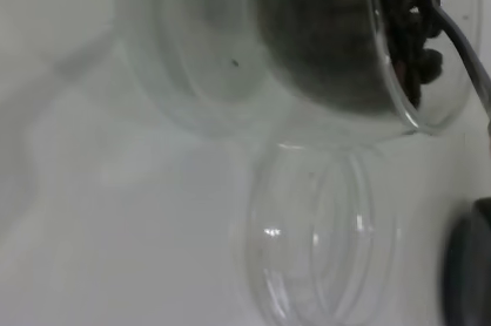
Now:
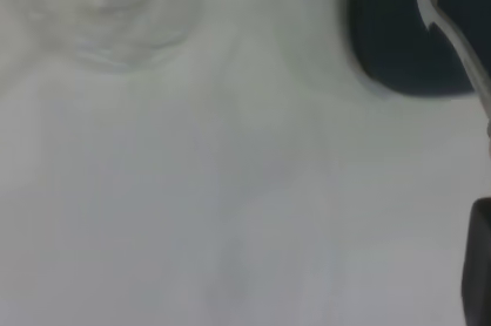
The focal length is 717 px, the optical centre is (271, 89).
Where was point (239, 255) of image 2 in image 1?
out of view
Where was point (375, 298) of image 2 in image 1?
out of view
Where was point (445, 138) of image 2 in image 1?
out of view
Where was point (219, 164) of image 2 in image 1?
out of view
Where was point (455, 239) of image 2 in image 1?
out of view
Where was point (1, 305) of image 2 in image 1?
out of view
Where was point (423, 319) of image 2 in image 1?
out of view
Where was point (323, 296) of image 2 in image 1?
out of view
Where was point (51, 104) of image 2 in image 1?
out of view
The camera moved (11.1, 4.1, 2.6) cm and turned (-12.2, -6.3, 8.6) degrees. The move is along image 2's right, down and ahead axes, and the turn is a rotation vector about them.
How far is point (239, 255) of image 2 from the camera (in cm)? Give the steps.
In image 1: out of view, so can't triangulate
Depth by eye ≈ 32.5 cm
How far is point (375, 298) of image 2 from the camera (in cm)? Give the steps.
In image 1: out of view, so can't triangulate
Depth by eye ≈ 40.6 cm
